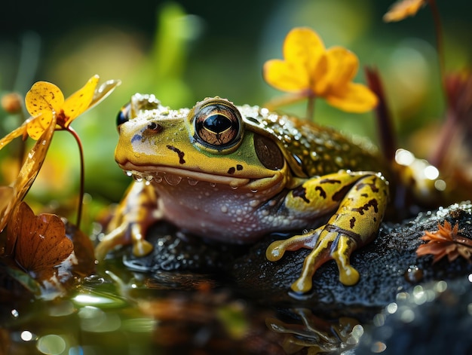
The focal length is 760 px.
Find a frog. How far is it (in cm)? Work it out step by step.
Pixel: (247, 182)
Endpoints: (116, 157), (385, 206)
Apparent size = sqrt((385 - 116)^2 + (206 - 157)^2) = 273 px
Actual size: about 6.8 cm
Distance = focal length * actual size / apparent size = 760 * 6.8 / 273 = 18.9 cm
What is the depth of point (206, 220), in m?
0.20
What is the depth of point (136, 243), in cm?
20.3
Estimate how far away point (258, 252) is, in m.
0.19
